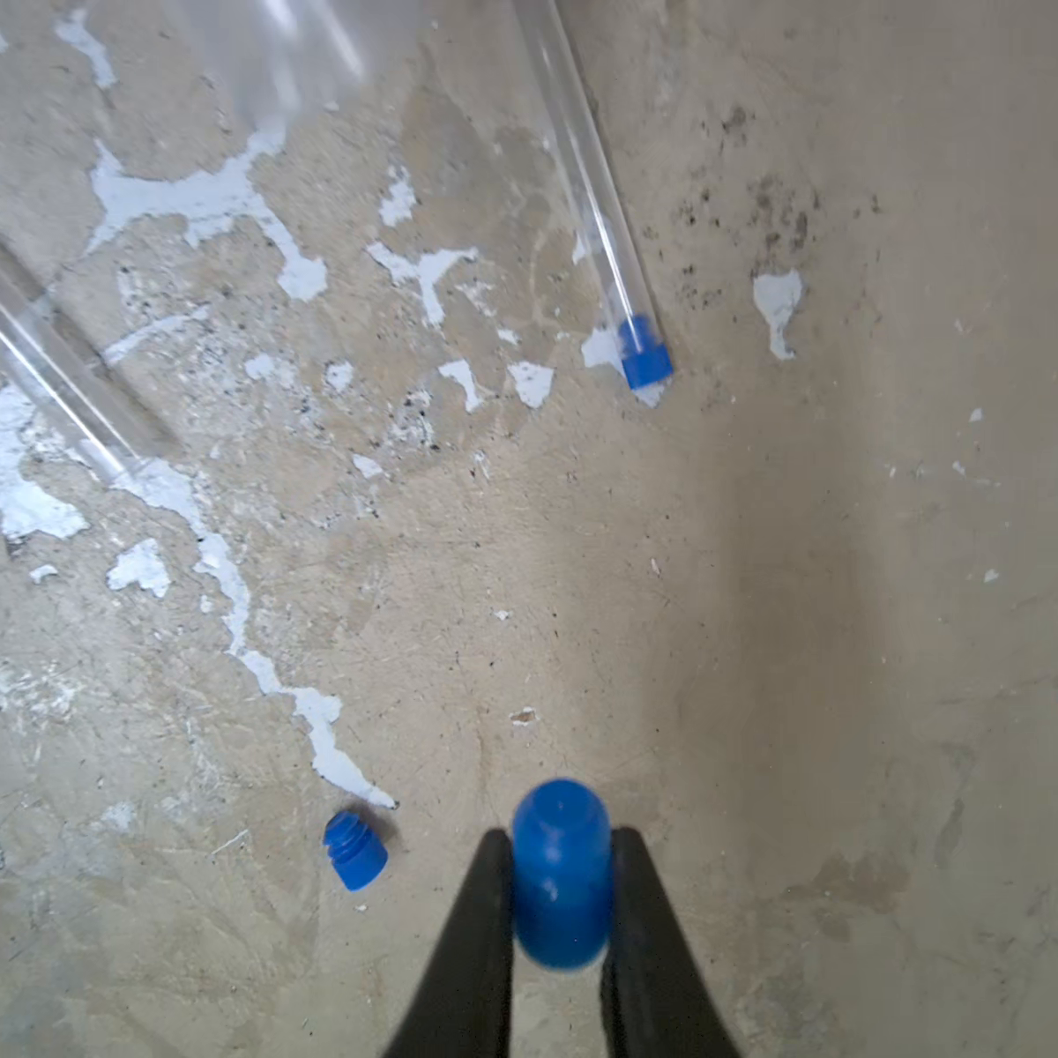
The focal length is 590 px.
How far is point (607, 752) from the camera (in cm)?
23.0
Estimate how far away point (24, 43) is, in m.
0.15
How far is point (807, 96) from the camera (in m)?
0.21
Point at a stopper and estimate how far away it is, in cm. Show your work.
Position in the image: (562, 880)
Edge pixels: (514, 874), (612, 874)
Apparent size = 612 - 514 = 98 px
Real size ≈ 1.4 cm
Distance = focal length * real size / apparent size = 590 * 1.4 / 98 = 8.4 cm
